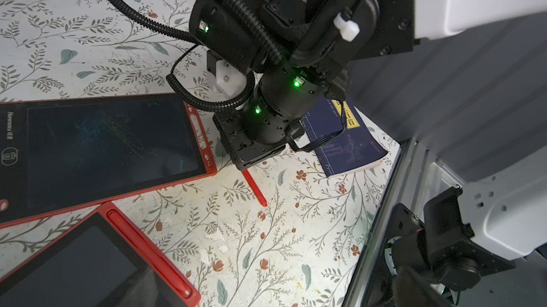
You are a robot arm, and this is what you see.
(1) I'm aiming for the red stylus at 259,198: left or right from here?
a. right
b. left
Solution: b.
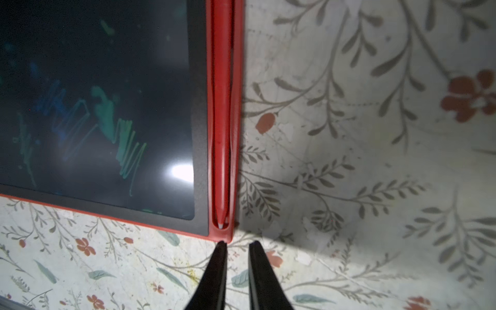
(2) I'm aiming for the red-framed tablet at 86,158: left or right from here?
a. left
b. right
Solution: a.
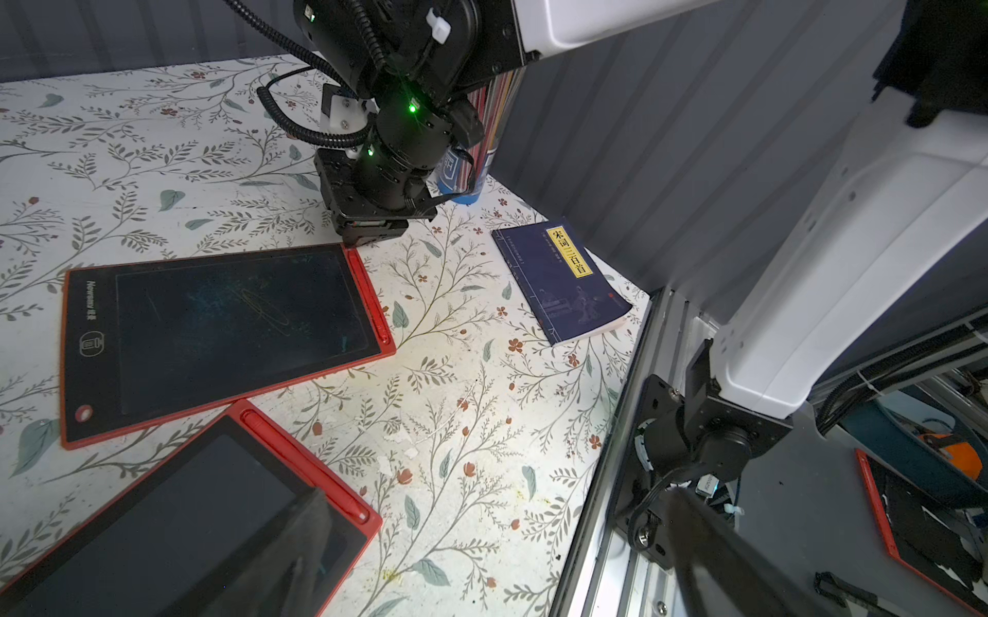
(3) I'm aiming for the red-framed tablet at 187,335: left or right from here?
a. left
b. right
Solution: a.
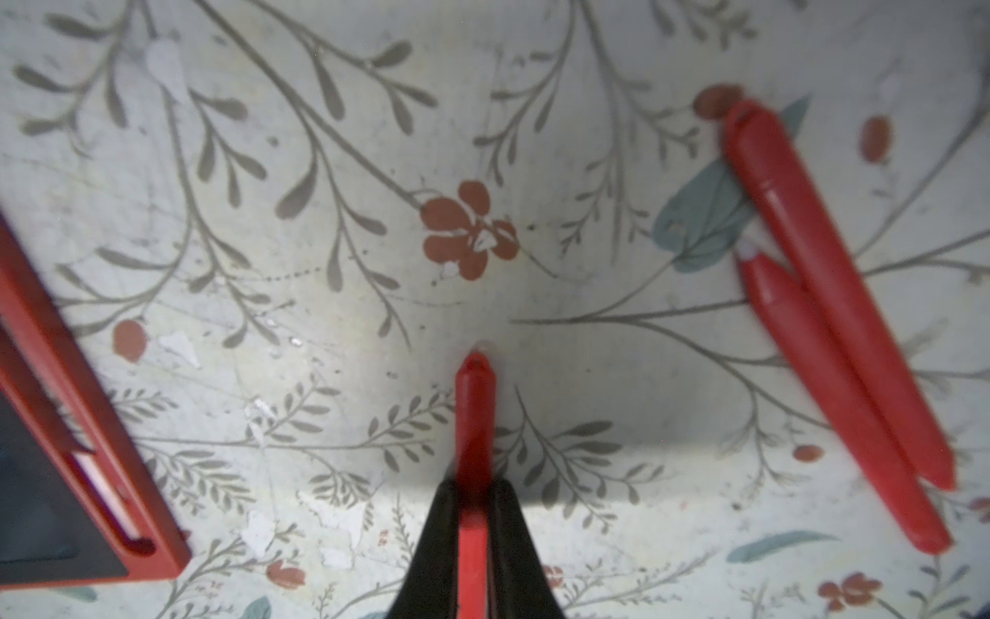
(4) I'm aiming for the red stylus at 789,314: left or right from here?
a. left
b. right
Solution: b.
